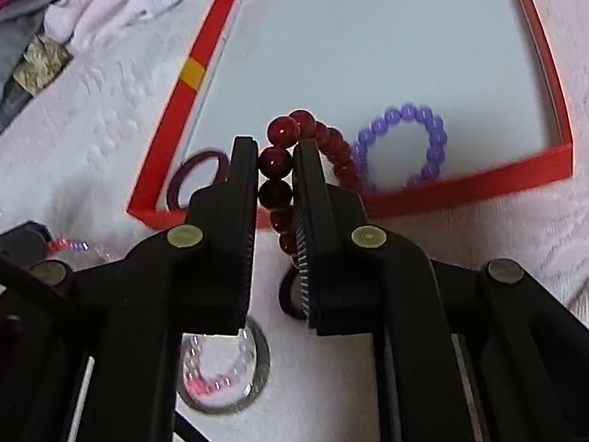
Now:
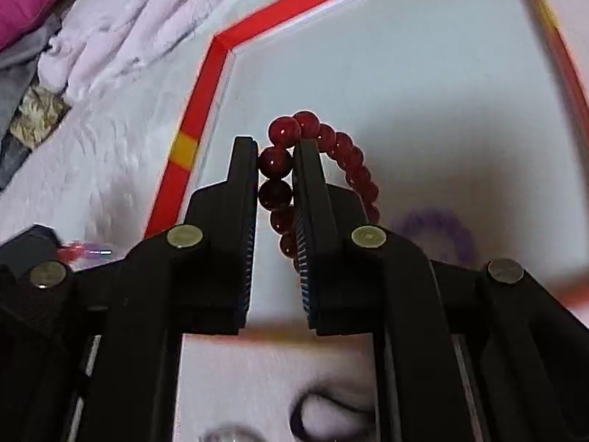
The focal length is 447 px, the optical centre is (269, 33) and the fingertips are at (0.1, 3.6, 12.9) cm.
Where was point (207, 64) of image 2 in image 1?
[215, 7]
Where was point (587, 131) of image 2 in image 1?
[542, 52]
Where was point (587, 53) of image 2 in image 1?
out of view
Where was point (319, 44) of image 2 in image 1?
out of view
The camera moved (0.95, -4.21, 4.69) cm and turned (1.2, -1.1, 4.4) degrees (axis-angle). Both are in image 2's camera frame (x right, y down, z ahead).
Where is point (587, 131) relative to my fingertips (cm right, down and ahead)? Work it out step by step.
In image 1: (542, 52)
Lens distortion: too large to triangulate
Depth by eye ~ 15.3 cm
Right of the camera ~ 13.7 cm
Down from the camera ~ 4.2 cm
Offset = (right, down, depth) - fingertips = (13.7, 4.2, 15.3) - (0.1, 3.6, 12.9) = (13.6, 0.6, 2.4) cm
Is that point where the fingertips would close? no
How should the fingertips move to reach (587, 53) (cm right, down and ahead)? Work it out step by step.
In image 1: out of view, so can't triangulate
Depth by eye ~ 18.9 cm
Right of the camera ~ 16.6 cm
Down from the camera ~ 1.0 cm
Offset = (right, down, depth) - fingertips = (16.6, 1.0, 18.9) - (0.1, 3.6, 12.9) = (16.5, -2.6, 6.0) cm
Is that point where the fingertips would close? no
